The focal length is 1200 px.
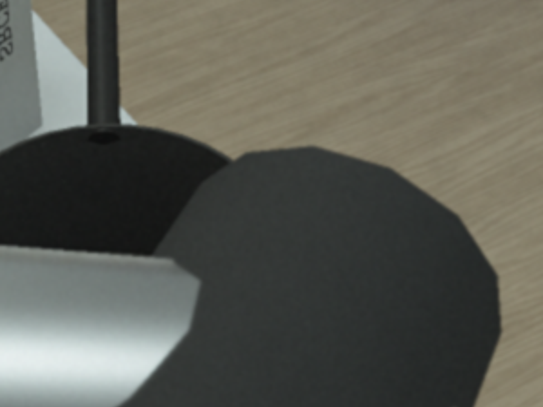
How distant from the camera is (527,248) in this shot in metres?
1.746

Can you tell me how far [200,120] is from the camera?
191.7cm

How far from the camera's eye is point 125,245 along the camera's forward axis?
0.819 meters

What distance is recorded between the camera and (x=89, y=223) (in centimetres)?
80.2

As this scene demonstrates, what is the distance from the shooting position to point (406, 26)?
7.000ft
